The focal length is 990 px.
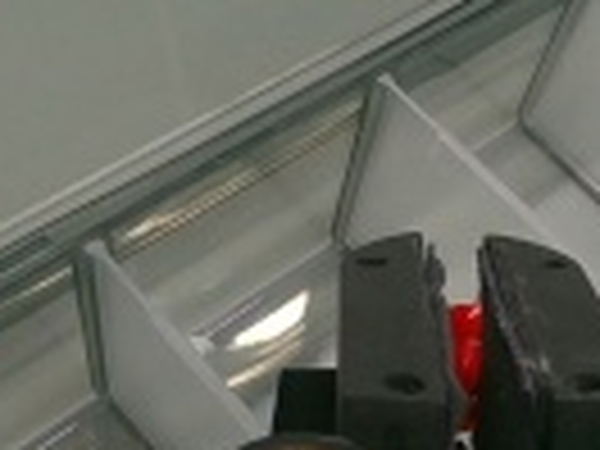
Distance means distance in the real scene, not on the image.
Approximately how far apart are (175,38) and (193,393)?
92mm

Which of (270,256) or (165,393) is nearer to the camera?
(165,393)

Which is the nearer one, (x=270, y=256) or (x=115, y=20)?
(x=270, y=256)

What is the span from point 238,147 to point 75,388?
4.7 cm

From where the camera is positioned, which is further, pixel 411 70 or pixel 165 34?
pixel 165 34

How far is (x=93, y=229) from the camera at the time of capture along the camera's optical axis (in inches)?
4.85

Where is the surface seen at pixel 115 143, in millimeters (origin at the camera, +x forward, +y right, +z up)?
(175, -31, 14)

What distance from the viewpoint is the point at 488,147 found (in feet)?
0.628

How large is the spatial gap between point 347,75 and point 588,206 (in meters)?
0.068

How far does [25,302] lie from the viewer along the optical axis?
0.419 feet

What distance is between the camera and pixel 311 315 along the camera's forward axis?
0.165 meters

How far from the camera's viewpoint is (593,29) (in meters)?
0.169

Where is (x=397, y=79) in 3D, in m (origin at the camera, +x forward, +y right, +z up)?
(0.147, 0.015, 0.021)

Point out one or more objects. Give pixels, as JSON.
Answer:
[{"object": "small red pushpin", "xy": [465, 334]}]

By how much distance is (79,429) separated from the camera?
0.149 m

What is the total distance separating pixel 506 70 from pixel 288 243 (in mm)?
51

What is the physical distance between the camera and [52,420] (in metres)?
0.149

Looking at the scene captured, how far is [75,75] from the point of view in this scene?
0.183 meters
